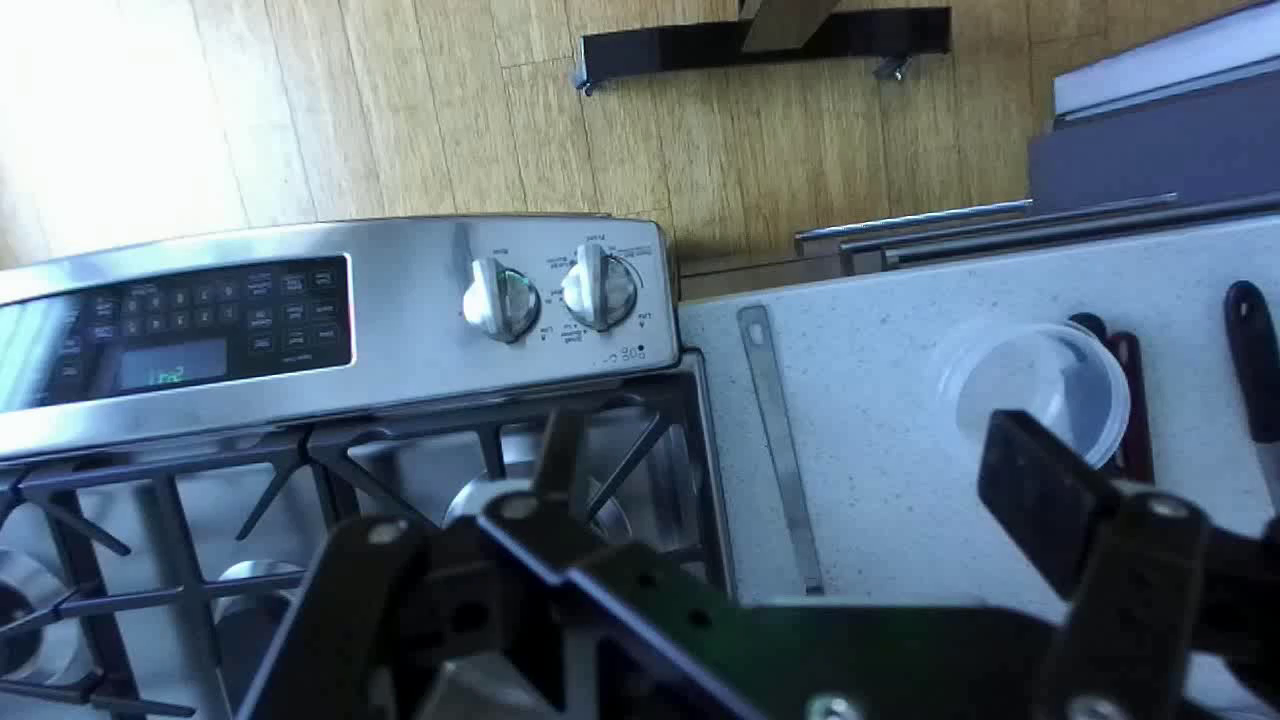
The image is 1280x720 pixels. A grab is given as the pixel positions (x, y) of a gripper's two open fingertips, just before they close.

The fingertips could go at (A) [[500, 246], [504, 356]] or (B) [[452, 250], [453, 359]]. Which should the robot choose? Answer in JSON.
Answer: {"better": "A", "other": "misses"}

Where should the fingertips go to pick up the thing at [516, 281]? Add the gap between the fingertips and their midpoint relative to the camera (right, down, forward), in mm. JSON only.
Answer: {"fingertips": [[480, 344], [511, 258]], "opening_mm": 64, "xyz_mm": [-104, -43, 511]}

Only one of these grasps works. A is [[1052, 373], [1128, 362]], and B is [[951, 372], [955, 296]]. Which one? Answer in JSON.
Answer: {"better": "A", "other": "finger_hits_object"}

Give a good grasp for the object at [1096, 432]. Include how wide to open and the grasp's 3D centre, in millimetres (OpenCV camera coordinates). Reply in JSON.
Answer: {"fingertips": [[1076, 452], [1084, 321]], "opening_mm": 90, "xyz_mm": [291, 17, 491]}

